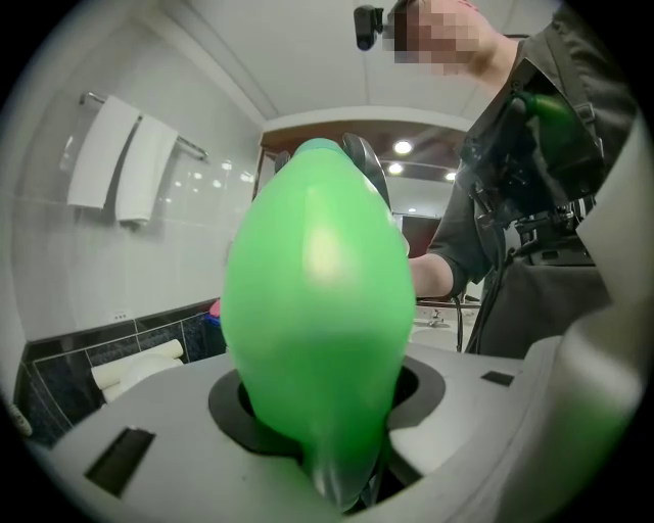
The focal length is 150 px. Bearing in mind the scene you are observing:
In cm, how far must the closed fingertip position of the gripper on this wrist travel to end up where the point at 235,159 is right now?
110.8

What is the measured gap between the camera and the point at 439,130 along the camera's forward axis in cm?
67.3

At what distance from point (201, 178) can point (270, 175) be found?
1.986ft

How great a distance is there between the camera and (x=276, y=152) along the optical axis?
1050mm

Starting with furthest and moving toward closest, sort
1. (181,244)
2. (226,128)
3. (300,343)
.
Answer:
1. (226,128)
2. (181,244)
3. (300,343)

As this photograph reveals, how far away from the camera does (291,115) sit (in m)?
0.861

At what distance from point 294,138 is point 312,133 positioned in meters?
0.126

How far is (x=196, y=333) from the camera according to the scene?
63.4 cm

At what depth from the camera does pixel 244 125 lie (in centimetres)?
78.0

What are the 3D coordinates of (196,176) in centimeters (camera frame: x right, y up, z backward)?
(-63.2, 39.6, -58.0)

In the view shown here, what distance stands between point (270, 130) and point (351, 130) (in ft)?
2.015

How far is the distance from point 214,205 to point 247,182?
0.330 meters

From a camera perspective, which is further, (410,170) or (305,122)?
(410,170)

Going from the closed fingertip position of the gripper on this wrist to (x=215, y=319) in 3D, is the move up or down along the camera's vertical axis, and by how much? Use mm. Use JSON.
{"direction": "down", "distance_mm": 276}

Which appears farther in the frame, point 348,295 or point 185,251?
point 185,251

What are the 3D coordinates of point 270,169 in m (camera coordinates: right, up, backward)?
(-0.440, 0.707, -1.117)

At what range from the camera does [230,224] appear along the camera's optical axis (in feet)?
2.798

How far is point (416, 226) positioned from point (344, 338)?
8.584 feet

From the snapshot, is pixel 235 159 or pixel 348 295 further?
pixel 235 159

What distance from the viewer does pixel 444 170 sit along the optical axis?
96.1 centimetres

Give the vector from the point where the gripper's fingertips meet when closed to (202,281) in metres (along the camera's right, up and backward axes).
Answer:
(-0.656, -0.082, -0.582)

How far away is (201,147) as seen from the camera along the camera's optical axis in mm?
558

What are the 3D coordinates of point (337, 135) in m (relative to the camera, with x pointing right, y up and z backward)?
(0.084, 0.780, -0.843)

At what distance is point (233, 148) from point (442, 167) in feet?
4.909

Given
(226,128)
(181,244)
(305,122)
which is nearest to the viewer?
(181,244)

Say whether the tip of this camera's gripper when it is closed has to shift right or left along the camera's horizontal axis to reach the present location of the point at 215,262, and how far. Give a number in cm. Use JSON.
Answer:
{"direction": "left", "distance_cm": 63.0}

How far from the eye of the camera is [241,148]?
81.6 cm
